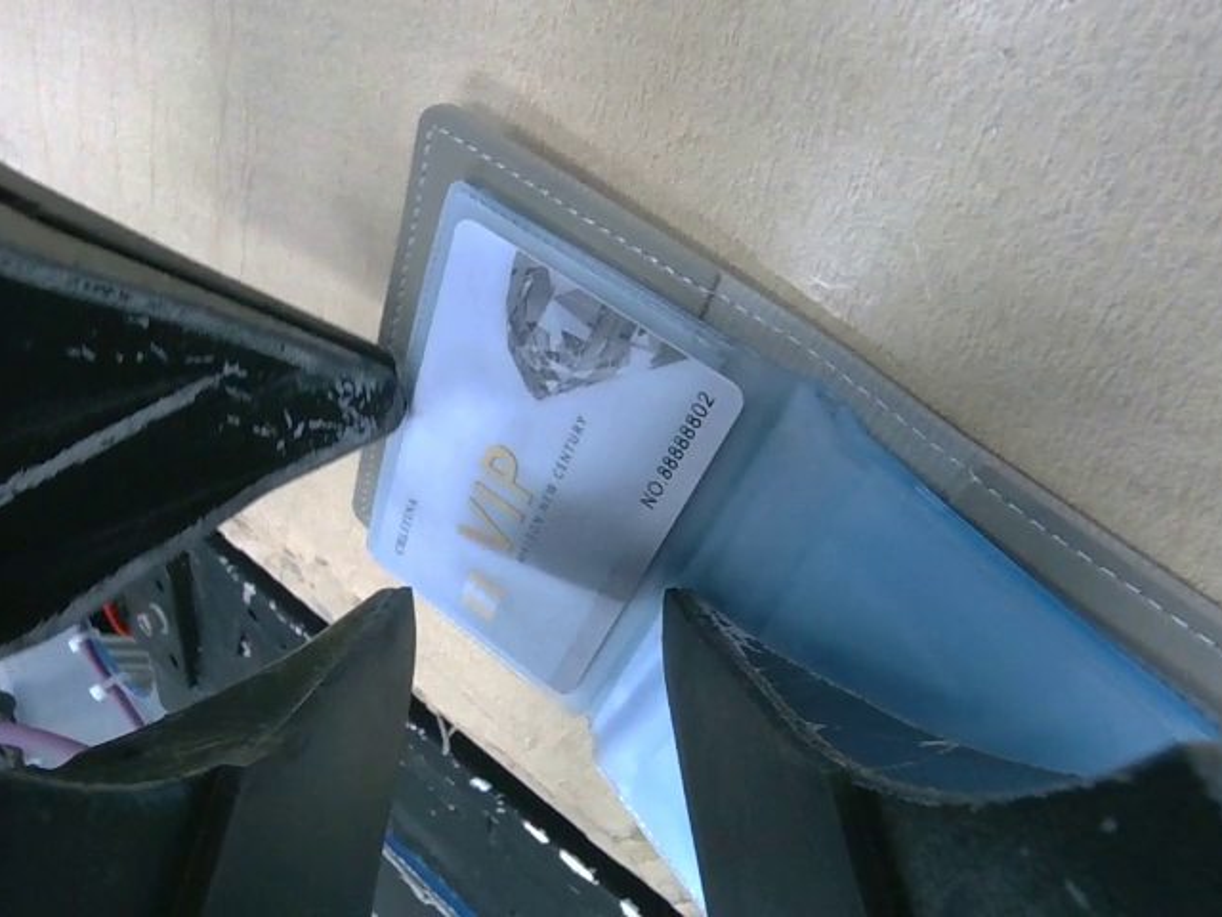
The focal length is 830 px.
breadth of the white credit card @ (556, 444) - 0.054 m
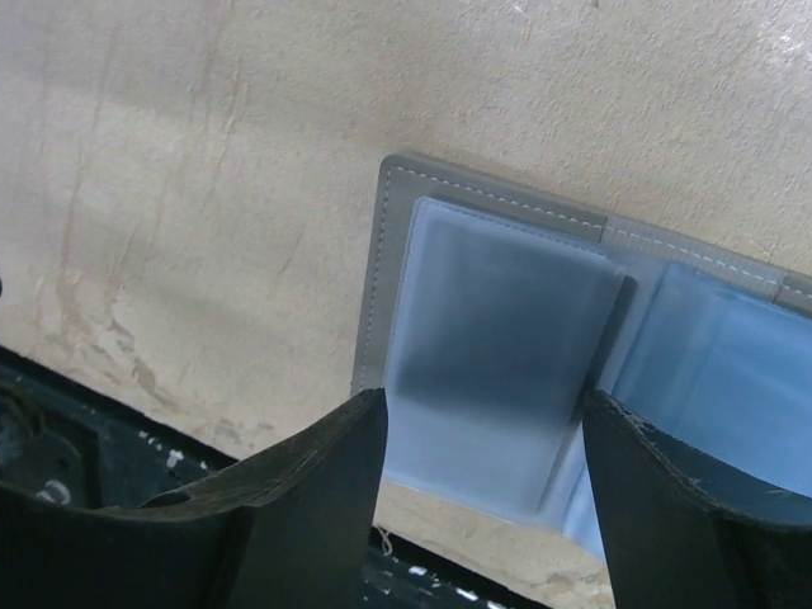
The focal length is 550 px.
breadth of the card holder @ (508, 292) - 0.054 m
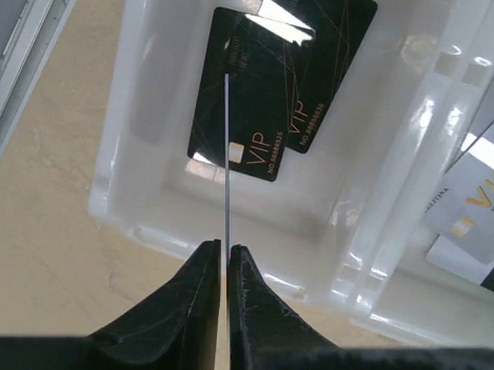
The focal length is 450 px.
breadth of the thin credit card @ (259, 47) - 0.051 m
